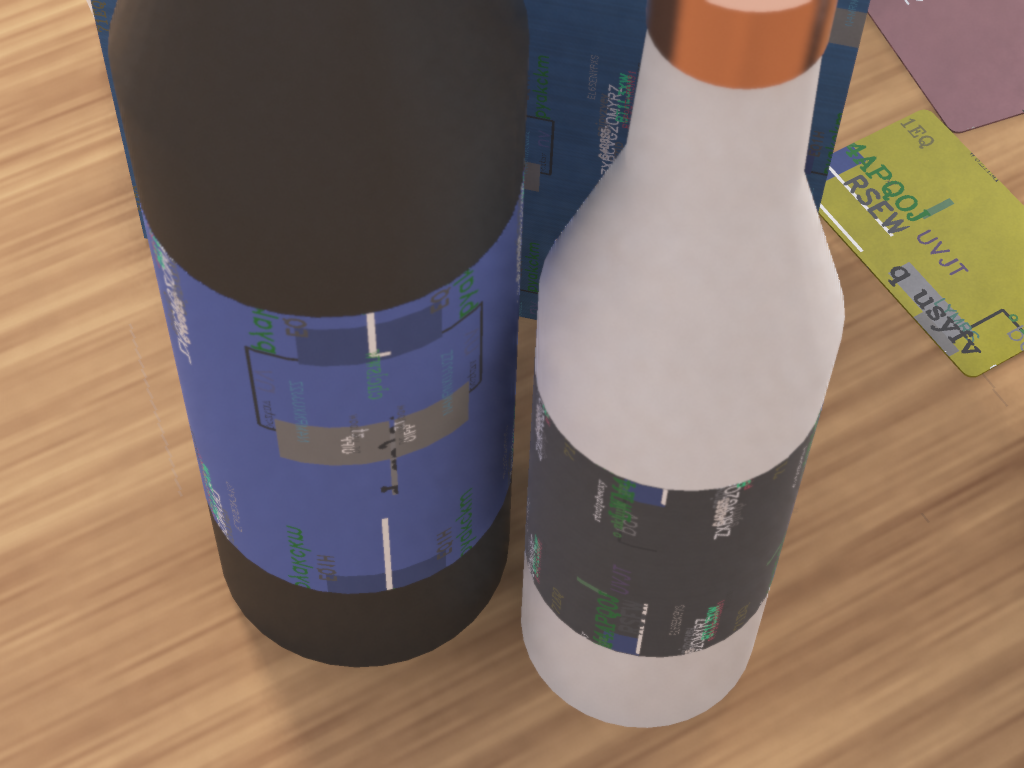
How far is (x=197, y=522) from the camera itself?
1.636ft

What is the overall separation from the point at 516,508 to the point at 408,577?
0.067m

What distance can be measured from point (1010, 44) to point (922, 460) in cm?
16.1

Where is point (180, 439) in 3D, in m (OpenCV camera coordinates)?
(-0.090, 0.015, 0.513)

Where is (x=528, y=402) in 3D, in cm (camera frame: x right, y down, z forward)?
(0.5, 0.5, 52.2)

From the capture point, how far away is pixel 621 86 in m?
0.451

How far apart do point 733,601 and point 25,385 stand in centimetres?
21.4

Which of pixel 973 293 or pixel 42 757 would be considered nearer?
pixel 42 757

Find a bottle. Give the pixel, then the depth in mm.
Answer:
[681,369], 347 mm

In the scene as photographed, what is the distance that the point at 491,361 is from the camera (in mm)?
395

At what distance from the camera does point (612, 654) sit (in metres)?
0.438

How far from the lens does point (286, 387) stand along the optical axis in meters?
0.373

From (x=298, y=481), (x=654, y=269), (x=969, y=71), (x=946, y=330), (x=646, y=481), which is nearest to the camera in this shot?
(x=654, y=269)

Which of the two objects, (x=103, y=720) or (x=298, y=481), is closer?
(x=298, y=481)

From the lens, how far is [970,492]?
0.509 m

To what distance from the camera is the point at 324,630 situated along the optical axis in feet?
1.512

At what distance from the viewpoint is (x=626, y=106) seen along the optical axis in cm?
45.6

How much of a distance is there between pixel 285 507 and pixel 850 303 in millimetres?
201
